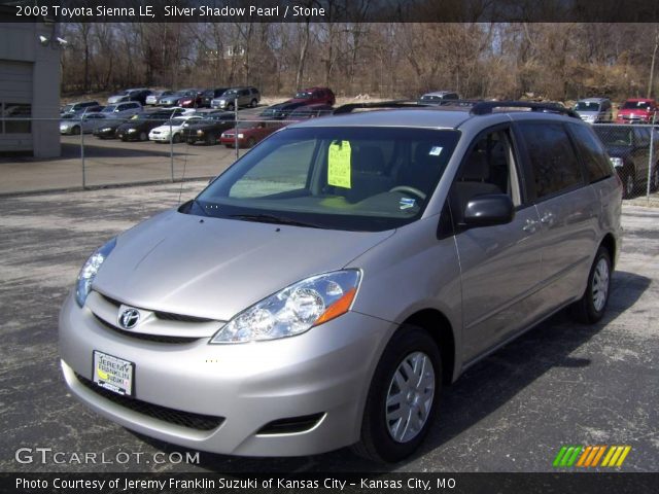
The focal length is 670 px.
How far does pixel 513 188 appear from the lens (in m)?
4.43

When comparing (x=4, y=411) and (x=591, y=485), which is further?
(x=4, y=411)

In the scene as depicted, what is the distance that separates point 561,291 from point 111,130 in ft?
113

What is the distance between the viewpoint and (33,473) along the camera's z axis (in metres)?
3.28

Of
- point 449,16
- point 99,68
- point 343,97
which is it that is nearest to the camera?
point 449,16

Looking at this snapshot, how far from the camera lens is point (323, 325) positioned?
2.91m

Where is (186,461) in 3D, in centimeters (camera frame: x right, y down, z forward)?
(-72, 109, 341)

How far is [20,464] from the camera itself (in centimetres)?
336

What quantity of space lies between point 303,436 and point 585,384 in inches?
92.9

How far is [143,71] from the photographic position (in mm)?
73062

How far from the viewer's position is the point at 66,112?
4178 centimetres

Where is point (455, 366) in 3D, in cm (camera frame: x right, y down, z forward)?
(69, 66, 369)

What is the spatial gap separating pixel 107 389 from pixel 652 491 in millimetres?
2600

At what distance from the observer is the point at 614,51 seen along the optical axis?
51.2 metres

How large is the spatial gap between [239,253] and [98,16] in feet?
220

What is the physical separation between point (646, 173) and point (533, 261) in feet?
40.0

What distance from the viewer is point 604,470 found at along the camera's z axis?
3.35 m

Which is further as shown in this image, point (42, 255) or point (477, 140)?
point (42, 255)

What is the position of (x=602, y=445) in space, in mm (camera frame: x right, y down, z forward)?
(1462, 1060, 3594)

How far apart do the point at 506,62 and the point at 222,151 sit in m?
27.9

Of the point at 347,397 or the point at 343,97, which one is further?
the point at 343,97

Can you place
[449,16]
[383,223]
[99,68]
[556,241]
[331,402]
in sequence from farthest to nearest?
[99,68], [449,16], [556,241], [383,223], [331,402]

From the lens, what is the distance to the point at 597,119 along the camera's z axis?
31000 millimetres
